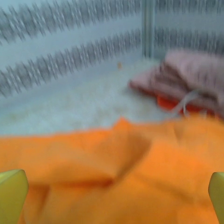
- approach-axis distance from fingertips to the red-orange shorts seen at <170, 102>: 34 cm
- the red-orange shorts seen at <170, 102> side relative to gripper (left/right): right
